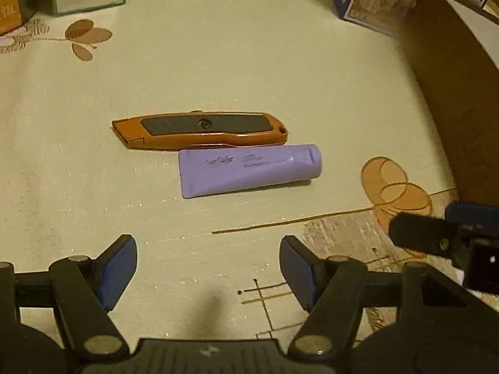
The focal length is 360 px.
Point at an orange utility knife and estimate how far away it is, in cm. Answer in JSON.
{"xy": [164, 132], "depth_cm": 28.9}
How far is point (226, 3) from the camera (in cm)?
46.9
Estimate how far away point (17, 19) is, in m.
0.37
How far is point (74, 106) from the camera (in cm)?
31.1
